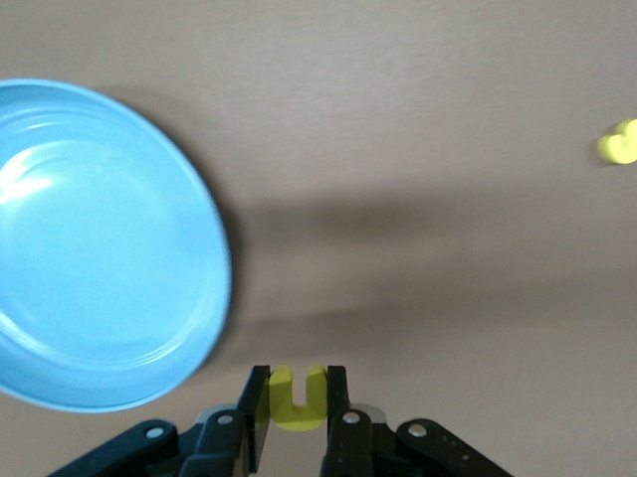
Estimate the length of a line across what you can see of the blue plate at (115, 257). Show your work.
True size: about 18.2 cm
Opposite edges: (115, 101), (115, 409)
Apparent size = 409 - 101 = 308 px
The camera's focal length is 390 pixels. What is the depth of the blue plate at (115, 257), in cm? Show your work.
Distance from the camera = focal length * true size / apparent size = 390 * 18.2 / 308 = 23.0 cm
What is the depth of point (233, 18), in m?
0.20
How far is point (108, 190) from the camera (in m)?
0.23
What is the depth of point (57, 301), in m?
0.24
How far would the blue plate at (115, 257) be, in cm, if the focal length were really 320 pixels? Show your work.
Distance from the camera = focal length * true size / apparent size = 320 * 18.2 / 308 = 18.9 cm
